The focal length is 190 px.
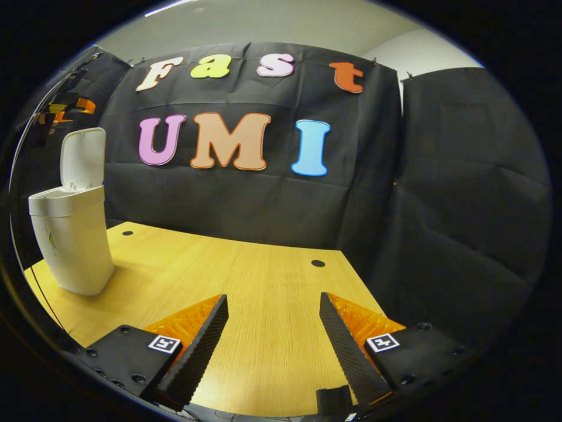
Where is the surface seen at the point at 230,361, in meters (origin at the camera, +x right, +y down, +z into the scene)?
(-0.086, 0.306, 0.236)

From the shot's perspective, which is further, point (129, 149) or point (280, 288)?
point (129, 149)

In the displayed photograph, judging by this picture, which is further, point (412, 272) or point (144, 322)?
point (412, 272)

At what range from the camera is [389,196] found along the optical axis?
861 mm

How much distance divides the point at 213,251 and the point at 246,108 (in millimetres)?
717

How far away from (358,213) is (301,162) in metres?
0.379

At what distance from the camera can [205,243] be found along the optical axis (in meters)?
0.764

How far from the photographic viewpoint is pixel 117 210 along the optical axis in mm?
766

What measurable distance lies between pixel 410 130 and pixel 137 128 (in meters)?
1.361

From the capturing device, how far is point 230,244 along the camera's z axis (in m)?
0.798

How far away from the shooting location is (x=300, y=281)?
1.905 feet

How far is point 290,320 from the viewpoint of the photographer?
38.9 centimetres

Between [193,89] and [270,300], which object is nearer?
[270,300]

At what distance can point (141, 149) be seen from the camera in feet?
2.370

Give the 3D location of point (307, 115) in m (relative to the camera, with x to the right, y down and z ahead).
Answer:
(0.126, -0.489, 0.765)

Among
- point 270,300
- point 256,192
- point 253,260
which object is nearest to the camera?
point 270,300

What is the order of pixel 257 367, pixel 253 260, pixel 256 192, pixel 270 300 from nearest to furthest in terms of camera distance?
1. pixel 257 367
2. pixel 270 300
3. pixel 253 260
4. pixel 256 192

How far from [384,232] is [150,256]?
3.467 ft

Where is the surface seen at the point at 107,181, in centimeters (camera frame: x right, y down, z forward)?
(-90.2, -20.9, 69.5)

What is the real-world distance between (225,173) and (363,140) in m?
0.648

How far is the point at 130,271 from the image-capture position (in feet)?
1.433

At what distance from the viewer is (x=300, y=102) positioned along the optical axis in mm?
752

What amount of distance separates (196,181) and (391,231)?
96.3 centimetres
